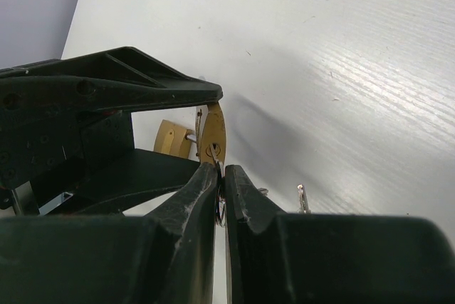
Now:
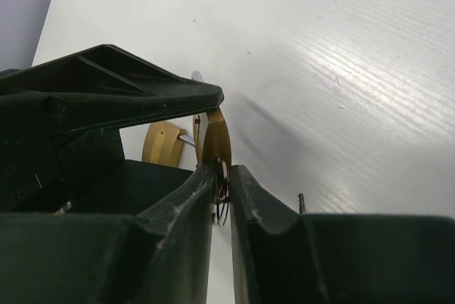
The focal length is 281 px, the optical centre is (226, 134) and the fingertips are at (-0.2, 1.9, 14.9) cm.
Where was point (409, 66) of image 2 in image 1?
[397, 55]
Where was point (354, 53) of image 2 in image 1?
[346, 47]
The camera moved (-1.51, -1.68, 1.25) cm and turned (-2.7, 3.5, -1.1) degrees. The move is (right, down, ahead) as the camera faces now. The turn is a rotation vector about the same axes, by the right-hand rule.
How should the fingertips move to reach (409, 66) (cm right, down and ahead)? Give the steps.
Match in image 1: (397, 55)
Lens distortion: small
With the camera's turn undone = (397, 55) rotated by (2.7, -3.5, 1.1) degrees = (378, 47)
Shift in x = 378 - 409 = -31 px
Pixels from centre = 378 - 226 = 152 px
Depth = (focal length * move right - pixels from centre * move ahead) / shift = (281 * (-1.51) - 152 * 1.25) / (-31) = (-424.31 - 190) / (-31) = -614.31 / (-31) = 19.8 cm
Right of the camera ~ 13.1 cm
Down from the camera ~ -4.9 cm
From the fingertips = (right, down, depth) - fingertips = (13.1, -4.9, 19.8) - (-0.2, 1.9, 14.9) = (13.3, -6.8, 4.9) cm
Is that point where the fingertips would close? no
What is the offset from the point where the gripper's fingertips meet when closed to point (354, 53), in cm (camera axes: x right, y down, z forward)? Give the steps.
Match in image 1: (346, 47)
Lens distortion: small
With the camera's turn undone = (346, 47) rotated by (2.7, -3.5, 1.1) degrees = (330, 37)
Shift in x = 330 - 354 = -24 px
Pixels from centre = 330 - 226 = 104 px
Depth = (focal length * move right - pixels from centre * move ahead) / shift = (281 * (-1.51) - 104 * 1.25) / (-24) = (-424.31 - 130) / (-24) = -554.31 / (-24) = 23.1 cm
Right of the camera ~ 10.7 cm
Down from the camera ~ -6.7 cm
From the fingertips = (right, down, depth) - fingertips = (10.7, -6.7, 23.1) - (-0.2, 1.9, 14.9) = (10.9, -8.6, 8.2) cm
Is that point where the fingertips would close? no
